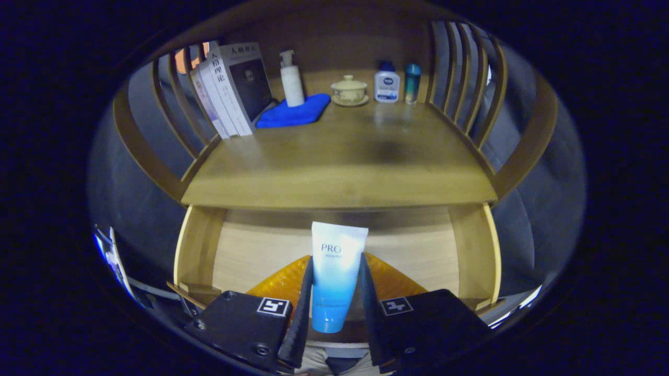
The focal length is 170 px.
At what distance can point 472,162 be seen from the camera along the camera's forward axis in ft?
0.688

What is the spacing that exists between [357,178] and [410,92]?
1.088ft

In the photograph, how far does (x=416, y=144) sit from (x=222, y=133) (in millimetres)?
402

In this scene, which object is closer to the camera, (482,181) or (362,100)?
(482,181)

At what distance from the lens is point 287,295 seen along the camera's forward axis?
7.5 centimetres

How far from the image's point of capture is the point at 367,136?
0.263 metres

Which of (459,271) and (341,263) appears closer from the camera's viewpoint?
(341,263)

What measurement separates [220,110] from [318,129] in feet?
0.709

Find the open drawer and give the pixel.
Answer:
(198, 245)

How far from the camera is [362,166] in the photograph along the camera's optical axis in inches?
8.69

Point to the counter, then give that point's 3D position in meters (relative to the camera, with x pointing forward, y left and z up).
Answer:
[339, 167], at (0.223, -0.001, 0.035)

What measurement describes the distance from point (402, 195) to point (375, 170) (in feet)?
0.170

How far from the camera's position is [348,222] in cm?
29.3

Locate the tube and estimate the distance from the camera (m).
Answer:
(336, 271), 0.131 m

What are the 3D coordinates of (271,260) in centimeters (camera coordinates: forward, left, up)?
(25.7, 12.0, -14.2)

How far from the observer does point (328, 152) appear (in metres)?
0.243

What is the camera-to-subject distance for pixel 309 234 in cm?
28.5

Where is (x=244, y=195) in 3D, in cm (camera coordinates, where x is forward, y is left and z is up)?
(20.7, 13.1, -0.8)

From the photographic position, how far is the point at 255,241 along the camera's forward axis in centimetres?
27.9

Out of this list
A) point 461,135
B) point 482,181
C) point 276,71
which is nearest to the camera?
point 482,181
